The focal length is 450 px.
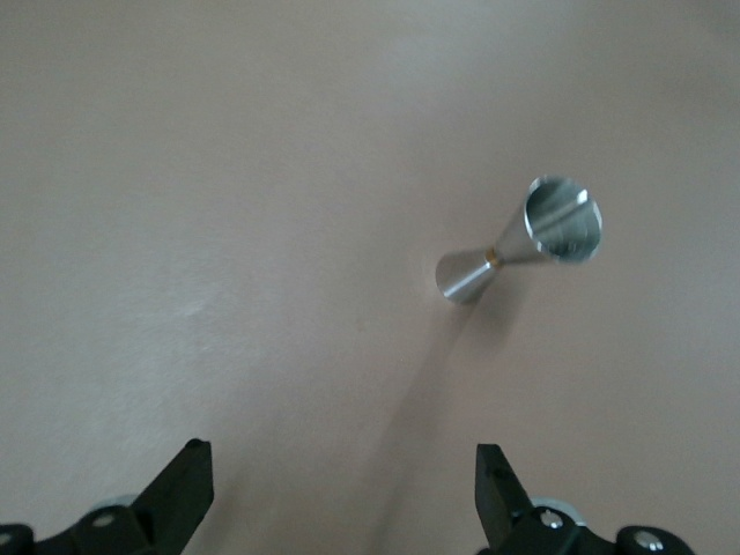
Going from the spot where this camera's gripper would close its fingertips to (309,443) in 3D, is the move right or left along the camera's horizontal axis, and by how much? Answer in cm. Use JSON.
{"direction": "left", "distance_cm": 2.9}

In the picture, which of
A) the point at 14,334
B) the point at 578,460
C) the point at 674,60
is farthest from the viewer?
the point at 674,60

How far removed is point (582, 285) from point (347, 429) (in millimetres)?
224

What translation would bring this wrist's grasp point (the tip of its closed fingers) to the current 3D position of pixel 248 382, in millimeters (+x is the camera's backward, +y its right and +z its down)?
(-102, -65, -3)

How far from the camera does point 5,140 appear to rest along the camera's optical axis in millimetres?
262

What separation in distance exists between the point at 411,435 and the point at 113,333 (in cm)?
18.8

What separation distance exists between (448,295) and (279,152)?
0.157 meters

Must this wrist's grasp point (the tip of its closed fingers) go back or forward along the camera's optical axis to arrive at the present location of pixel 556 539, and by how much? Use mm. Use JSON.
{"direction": "back", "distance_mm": 68}

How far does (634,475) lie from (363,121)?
334 mm

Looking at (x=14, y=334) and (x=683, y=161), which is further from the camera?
(x=683, y=161)

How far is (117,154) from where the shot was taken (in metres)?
0.279

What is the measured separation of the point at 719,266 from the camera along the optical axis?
1.374ft

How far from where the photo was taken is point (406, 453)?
28.3cm

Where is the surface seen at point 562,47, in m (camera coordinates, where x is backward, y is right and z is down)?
(-0.435, 0.184, -0.230)

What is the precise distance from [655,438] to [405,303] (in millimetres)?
225

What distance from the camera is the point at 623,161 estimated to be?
1.372ft

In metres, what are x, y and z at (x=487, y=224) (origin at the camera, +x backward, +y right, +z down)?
(-0.351, 0.089, -0.046)

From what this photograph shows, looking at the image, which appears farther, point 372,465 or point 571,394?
point 571,394

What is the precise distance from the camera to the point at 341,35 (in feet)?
1.175

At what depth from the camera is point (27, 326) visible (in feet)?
0.789

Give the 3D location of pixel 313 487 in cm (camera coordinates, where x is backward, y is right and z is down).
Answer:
(-26.1, -3.5, 12.0)

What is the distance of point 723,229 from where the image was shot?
43.5cm

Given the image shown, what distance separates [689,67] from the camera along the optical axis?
488 mm

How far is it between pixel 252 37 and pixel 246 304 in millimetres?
205

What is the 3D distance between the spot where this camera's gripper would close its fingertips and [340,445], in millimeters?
115

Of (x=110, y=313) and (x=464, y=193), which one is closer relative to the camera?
(x=110, y=313)

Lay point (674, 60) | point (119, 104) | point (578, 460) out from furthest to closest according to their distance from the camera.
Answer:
point (674, 60), point (578, 460), point (119, 104)
